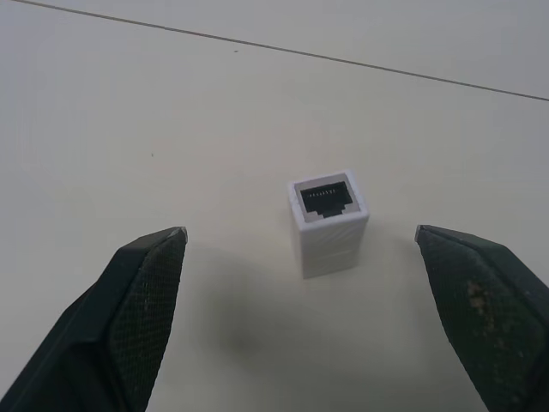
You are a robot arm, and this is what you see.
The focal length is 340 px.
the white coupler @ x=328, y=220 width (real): 22 mm
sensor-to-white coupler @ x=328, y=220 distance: 98 mm
